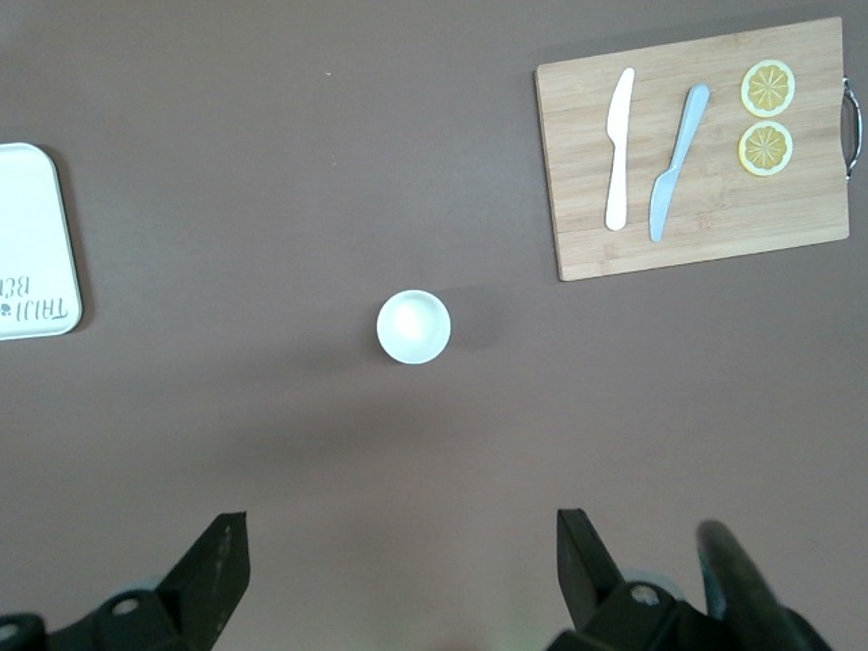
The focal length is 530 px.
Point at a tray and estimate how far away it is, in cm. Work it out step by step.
Pixel: (33, 244)
Edges: (42, 149), (42, 337)
Span in the image = 337 - 149 = 188 px
True span: about 21.6 cm
Distance = focal length * true span / span in the image = 530 * 21.6 / 188 = 60.9 cm
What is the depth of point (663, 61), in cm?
56.5
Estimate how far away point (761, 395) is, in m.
0.625
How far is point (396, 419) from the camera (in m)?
0.634
